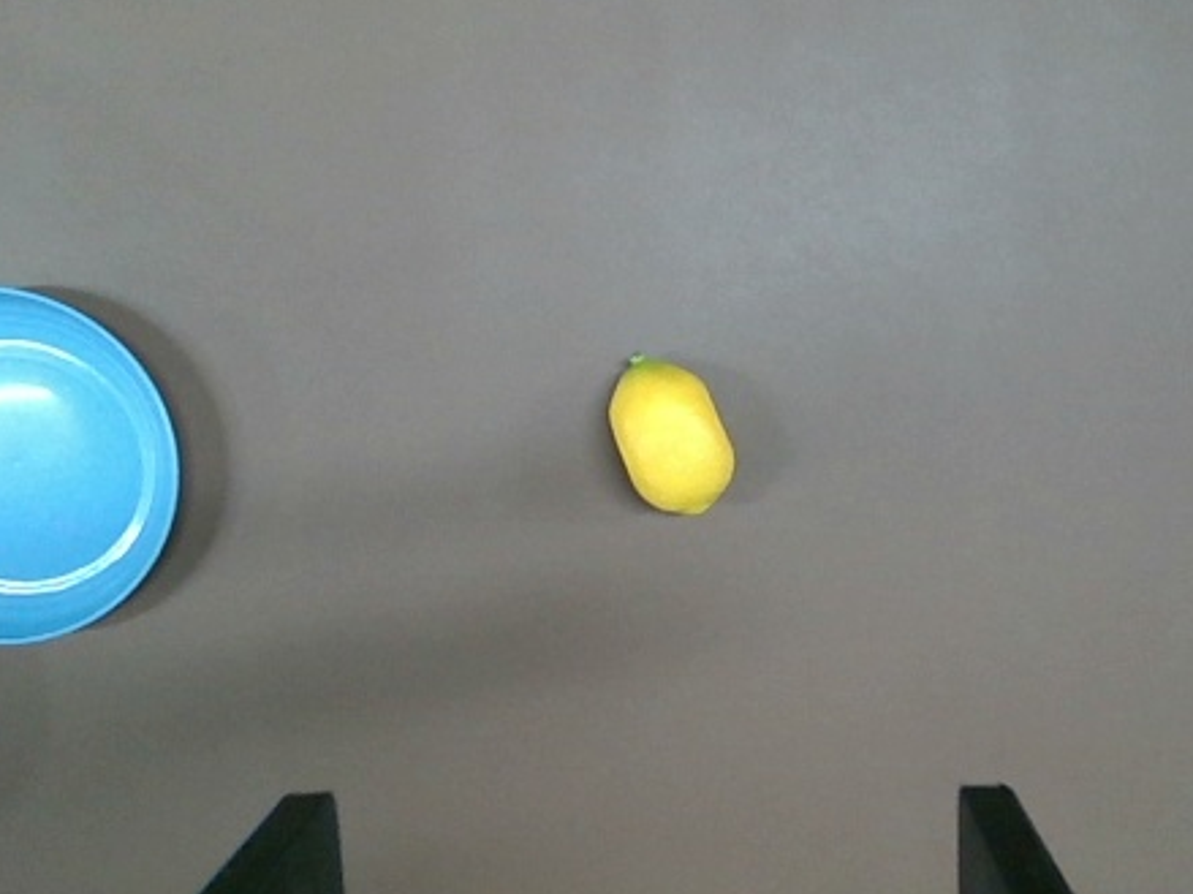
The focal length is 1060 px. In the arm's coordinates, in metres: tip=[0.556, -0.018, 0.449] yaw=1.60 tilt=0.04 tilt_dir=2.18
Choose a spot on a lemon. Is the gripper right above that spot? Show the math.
Lemon: at (669, 430)
Spot straight below the gripper: (667, 464)
Offset right in the image: about 0.001 m
Offset up in the image: about 0.018 m
Image right, in the arm's axes = (cos(yaw), sin(yaw)) = (cos(1.60), sin(1.60)) = (-0.029, 1.000)
Image up, in the arm's axes = (-sin(yaw), cos(yaw)) = (-1.000, -0.029)
Move = offset right * image right + offset up * image up = 0.001 * (-0.029, 1.000) + 0.018 * (-1.000, -0.029) = (-0.018, 0.000) m
Target = tip + move = (0.556, -0.018) + (-0.018, 0.000) = (0.538, -0.018) m
Length of the move = sqrt((-0.018)^2 + 0.000^2) = 0.018 m
Lined up (within 0.02 m)? 0.018 < 0.02, so yes
